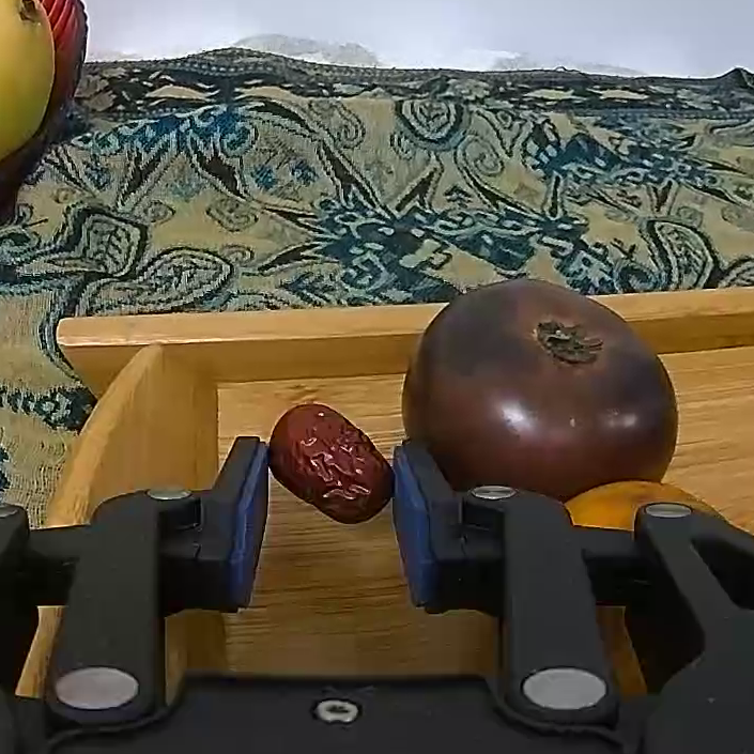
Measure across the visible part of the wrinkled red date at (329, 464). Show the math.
Actual span ≈ 1.8 cm
Edges: (304, 500), (357, 426)
Span in the image = √((357 - 304)² + (500 - 426)²) = 91 px
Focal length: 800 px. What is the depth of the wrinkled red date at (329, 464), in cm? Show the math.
Distance = focal length · actual span / span in the image = 800 · 1.8 / 91 = 15.8 cm
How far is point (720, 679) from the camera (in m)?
0.056
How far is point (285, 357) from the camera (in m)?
0.217
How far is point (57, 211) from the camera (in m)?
0.287
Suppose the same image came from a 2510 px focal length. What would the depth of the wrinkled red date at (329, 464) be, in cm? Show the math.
Distance = focal length · actual span / span in the image = 2510 · 1.8 / 91 = 49.6 cm
